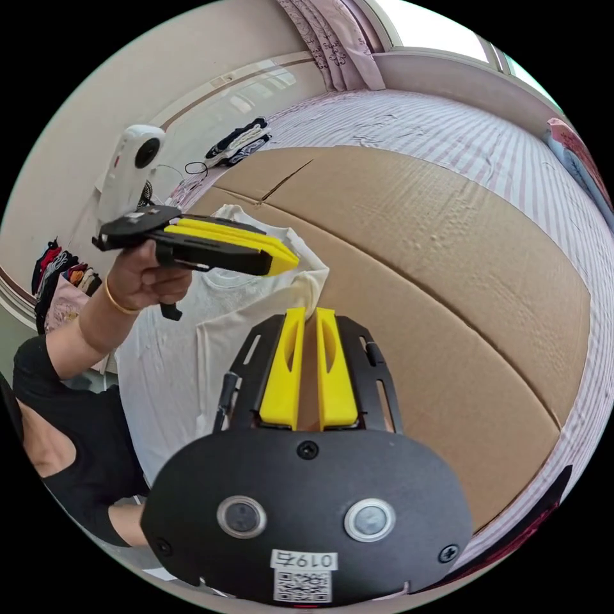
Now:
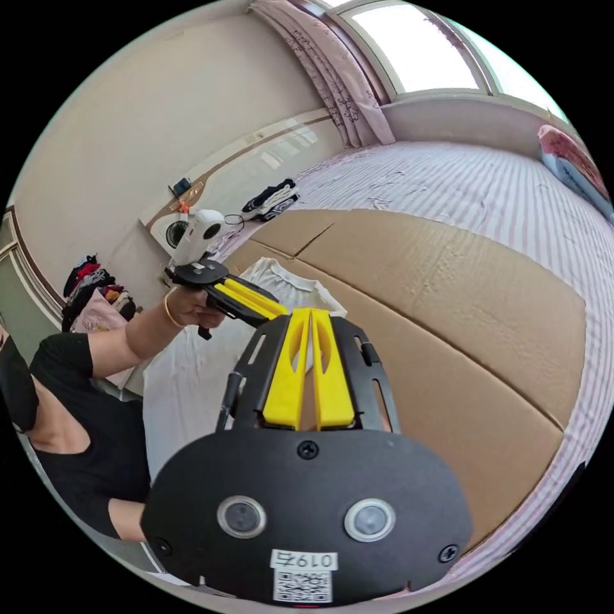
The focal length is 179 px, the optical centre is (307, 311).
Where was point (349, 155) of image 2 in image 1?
[331, 97]
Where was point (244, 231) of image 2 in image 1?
[207, 179]
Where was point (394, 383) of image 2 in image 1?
[395, 369]
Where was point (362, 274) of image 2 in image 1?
[349, 219]
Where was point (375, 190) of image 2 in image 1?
[361, 129]
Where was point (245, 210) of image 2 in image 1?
[208, 156]
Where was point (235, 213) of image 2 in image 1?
[197, 161]
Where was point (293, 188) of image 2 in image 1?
[264, 128]
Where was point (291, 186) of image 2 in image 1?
[262, 126]
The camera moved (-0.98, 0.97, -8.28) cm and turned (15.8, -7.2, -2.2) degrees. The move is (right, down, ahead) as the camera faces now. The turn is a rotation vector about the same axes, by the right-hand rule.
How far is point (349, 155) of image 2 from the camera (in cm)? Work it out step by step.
Same point in image 1: (331, 97)
Lens distortion: too large to triangulate
Depth ≈ 138.6 cm
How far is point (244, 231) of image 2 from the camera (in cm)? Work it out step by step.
Same point in image 1: (207, 179)
Lens distortion: too large to triangulate
Depth ≈ 112.0 cm
